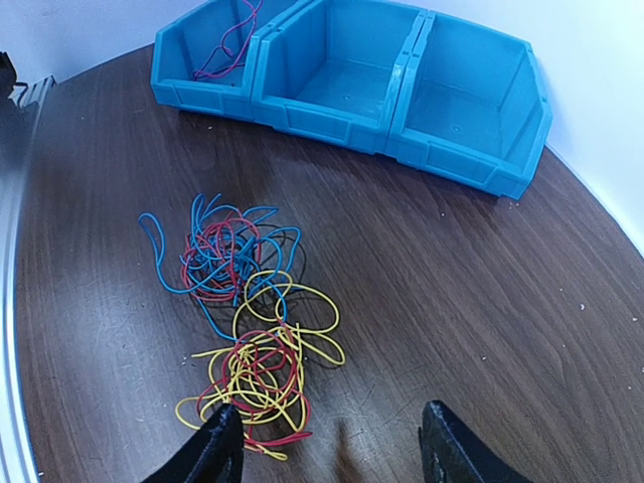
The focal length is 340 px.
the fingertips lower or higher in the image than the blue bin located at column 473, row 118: Lower.
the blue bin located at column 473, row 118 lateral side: Right.
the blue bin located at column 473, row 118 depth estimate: 425 millimetres.
